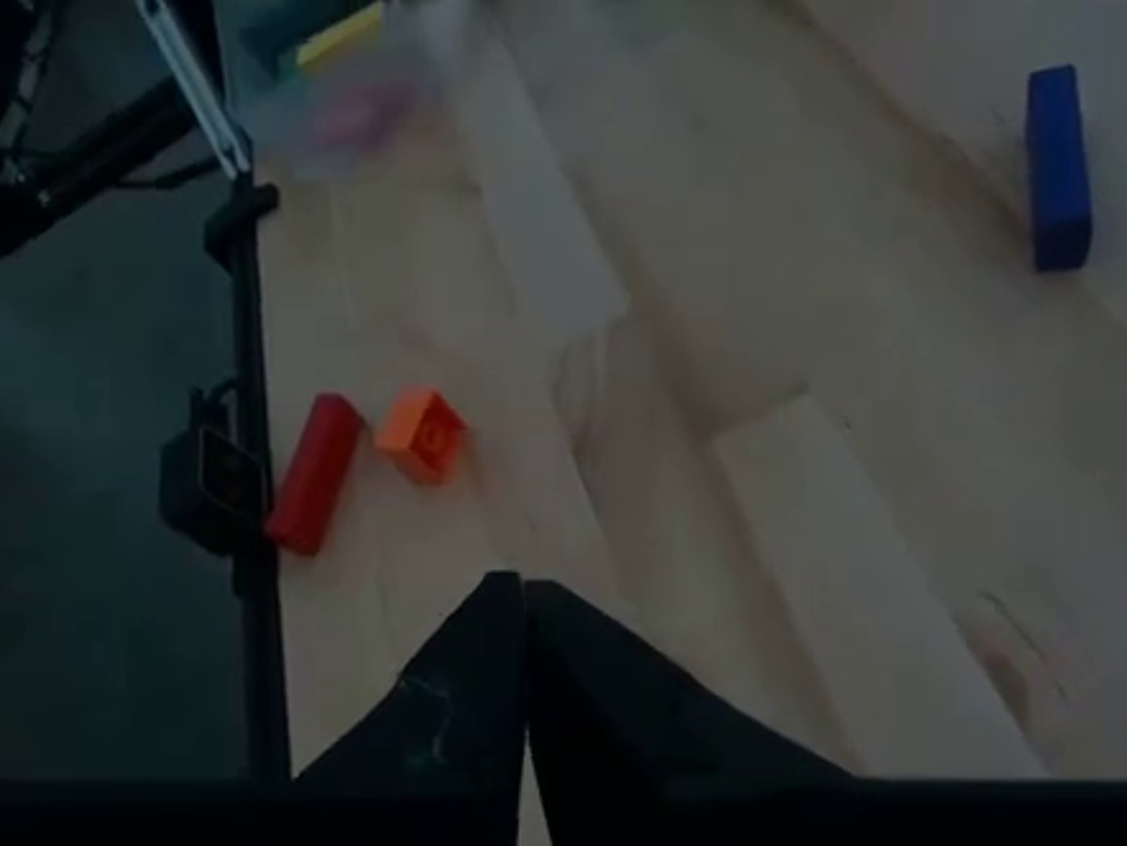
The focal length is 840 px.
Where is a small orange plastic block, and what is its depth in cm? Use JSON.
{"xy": [422, 433], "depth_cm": 35.9}
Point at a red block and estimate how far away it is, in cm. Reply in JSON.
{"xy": [302, 509], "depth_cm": 37.7}
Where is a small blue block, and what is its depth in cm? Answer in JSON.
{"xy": [1059, 169], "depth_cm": 28.2}
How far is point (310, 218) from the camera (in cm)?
53.6
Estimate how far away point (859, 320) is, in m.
0.314
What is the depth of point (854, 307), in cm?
31.8
